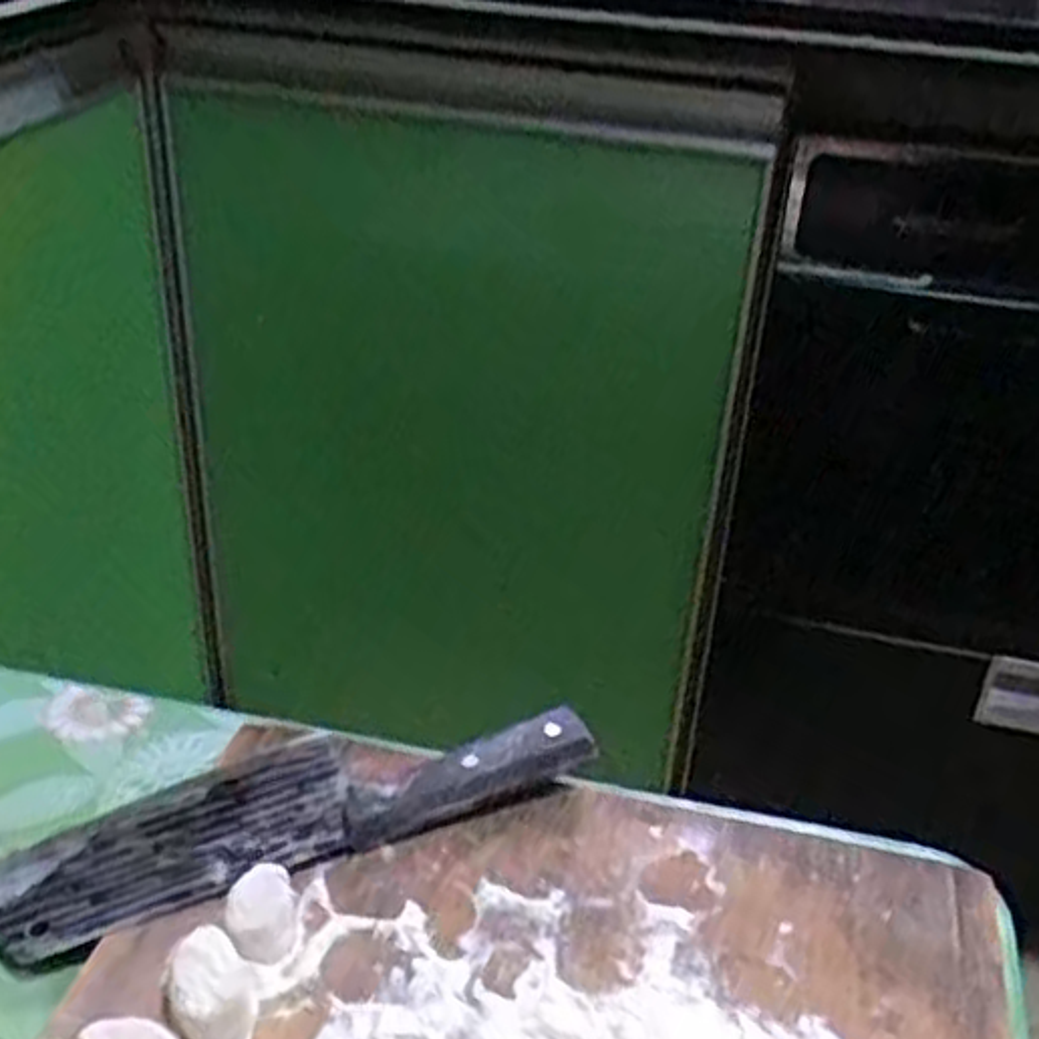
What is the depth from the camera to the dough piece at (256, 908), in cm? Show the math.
Edge pixels: (263, 863), (263, 964)
Actual size across the line of sight ≈ 4.1 cm
Size in pixels = 964 - 863 = 101 px
Focal length ≈ 1200 px
Depth = focal length * actual size / size in pixels = 1200 * 4.1 / 101 = 48.7 cm
